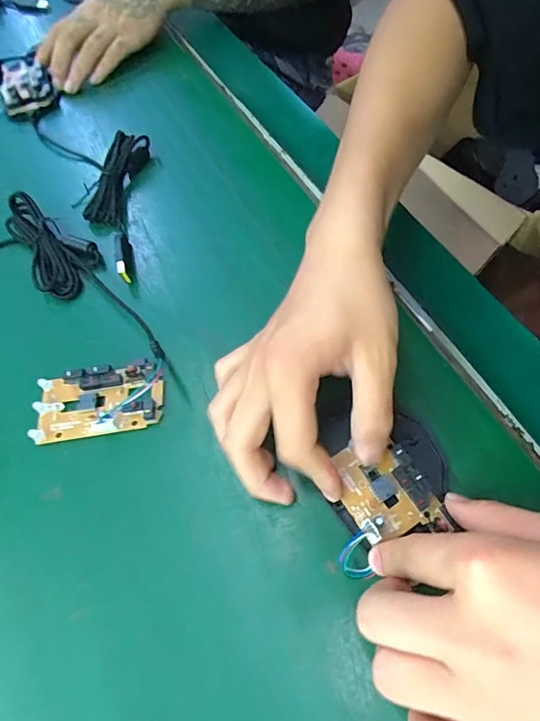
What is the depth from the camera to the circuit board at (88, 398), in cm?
29.1
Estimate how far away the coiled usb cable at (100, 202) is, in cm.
39.0
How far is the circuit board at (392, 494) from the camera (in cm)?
25.0
